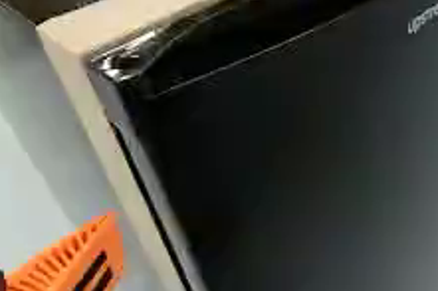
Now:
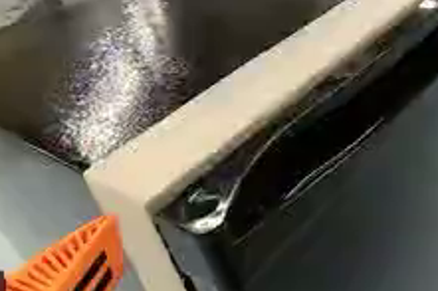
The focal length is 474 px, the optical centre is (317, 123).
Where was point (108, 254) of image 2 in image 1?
on the gripper
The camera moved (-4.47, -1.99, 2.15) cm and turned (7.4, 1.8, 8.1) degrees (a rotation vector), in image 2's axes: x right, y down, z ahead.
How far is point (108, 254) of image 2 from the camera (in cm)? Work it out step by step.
In image 1: it moves with the camera, so can't triangulate
Depth ≈ 16.5 cm
